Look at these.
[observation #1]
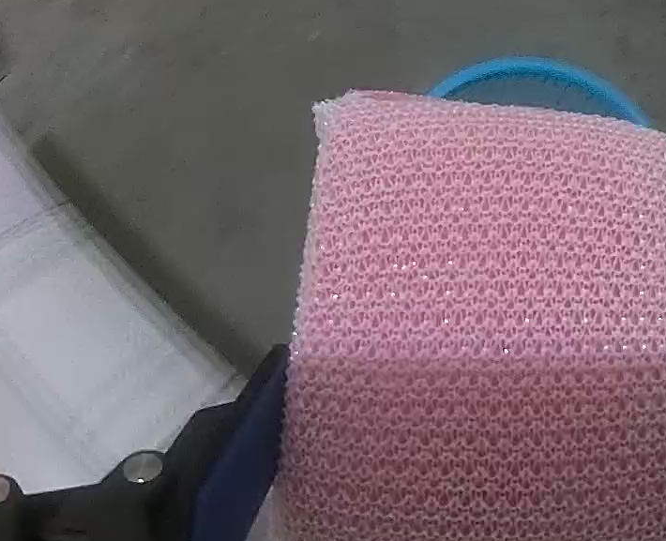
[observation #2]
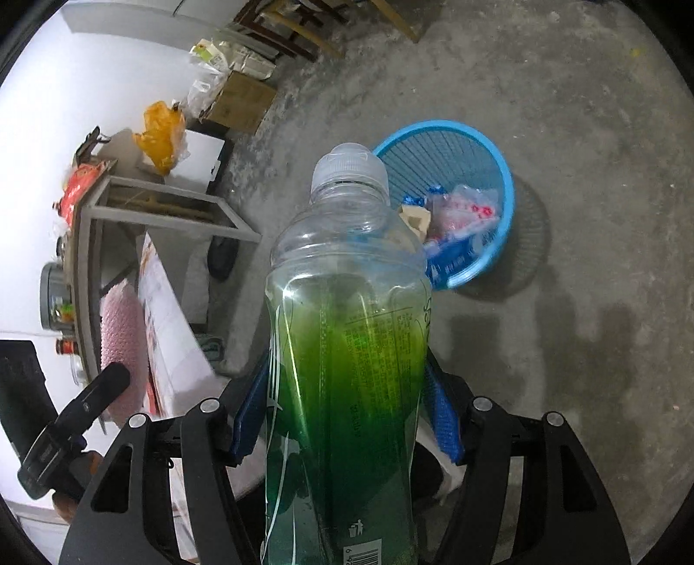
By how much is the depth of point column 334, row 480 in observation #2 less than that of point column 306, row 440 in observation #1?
2.8 cm
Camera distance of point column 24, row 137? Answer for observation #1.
About 75.6 cm
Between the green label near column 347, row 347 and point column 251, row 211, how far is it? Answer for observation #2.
About 118.0 cm
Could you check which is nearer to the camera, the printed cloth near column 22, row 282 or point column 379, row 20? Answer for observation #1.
The printed cloth near column 22, row 282
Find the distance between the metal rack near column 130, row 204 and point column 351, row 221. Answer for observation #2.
About 161.4 cm
